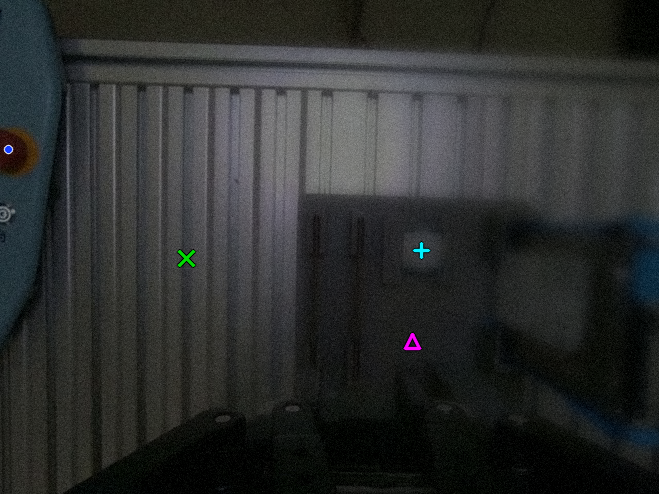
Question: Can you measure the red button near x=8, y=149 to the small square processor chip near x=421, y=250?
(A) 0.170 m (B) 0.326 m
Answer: B

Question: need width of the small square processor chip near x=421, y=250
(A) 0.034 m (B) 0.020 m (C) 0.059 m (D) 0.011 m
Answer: A

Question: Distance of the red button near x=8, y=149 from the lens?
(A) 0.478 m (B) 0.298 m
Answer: B

